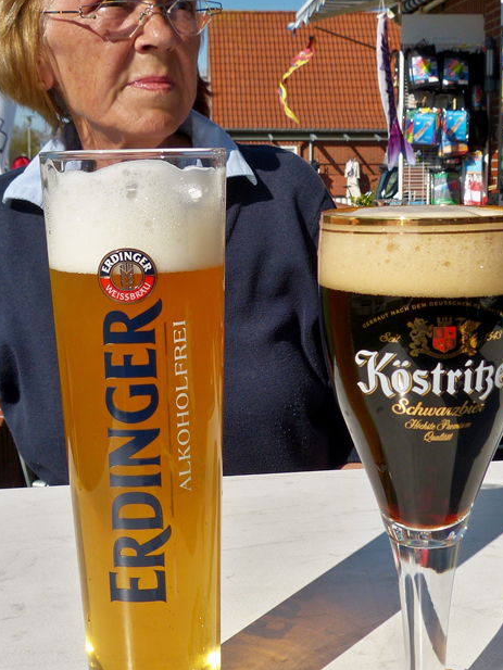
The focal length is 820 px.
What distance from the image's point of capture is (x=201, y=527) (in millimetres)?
581

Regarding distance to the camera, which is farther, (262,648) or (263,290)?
(263,290)

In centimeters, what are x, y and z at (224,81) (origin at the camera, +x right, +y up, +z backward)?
(-75, 703, -2323)

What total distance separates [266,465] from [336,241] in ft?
3.54

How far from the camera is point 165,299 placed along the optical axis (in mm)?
545

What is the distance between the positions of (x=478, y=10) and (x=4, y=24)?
799cm

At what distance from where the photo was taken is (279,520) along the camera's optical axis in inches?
39.7

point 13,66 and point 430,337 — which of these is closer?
point 430,337

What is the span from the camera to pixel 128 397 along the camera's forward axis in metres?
0.55

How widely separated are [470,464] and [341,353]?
12 centimetres

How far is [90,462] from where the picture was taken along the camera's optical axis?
0.57m

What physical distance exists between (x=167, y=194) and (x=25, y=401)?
1.16 m

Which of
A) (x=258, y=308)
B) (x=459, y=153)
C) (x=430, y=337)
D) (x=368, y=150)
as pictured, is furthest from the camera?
(x=368, y=150)

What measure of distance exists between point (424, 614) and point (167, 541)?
18 cm

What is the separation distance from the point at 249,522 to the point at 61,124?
50.9 inches

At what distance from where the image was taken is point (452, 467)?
1.82 ft

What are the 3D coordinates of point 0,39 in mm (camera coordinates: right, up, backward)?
(-537, 632, -1810)

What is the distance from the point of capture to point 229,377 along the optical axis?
158 centimetres

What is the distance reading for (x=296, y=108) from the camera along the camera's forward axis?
23.2 meters

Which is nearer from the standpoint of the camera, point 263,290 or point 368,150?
point 263,290

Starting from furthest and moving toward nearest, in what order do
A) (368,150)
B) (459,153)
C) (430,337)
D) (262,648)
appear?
1. (368,150)
2. (459,153)
3. (262,648)
4. (430,337)

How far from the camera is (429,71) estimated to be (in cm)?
728

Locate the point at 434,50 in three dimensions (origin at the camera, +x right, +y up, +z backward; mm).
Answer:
(1611, 2508, -7311)
